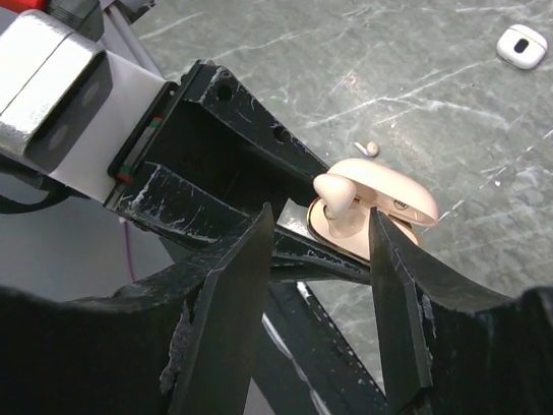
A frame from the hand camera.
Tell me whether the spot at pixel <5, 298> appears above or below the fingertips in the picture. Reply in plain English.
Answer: In the picture, the spot at pixel <5, 298> is below the fingertips.
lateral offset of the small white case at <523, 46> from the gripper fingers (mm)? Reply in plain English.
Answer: The sideways correction needed to align the end effector with the small white case at <523, 46> is 228mm to the right.
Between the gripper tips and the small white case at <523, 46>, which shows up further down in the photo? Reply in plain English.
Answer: In the photo, the gripper tips appear further down.
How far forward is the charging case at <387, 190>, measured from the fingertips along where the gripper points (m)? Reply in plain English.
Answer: The approach depth from the fingertips to the charging case at <387, 190> is about 0.021m.
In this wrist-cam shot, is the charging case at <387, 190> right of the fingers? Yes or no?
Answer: Yes
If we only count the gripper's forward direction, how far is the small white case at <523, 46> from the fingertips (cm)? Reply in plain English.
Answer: Ignoring sideways offset, the small white case at <523, 46> is ahead of the fingertips along the gripper's axis by 33.4cm.
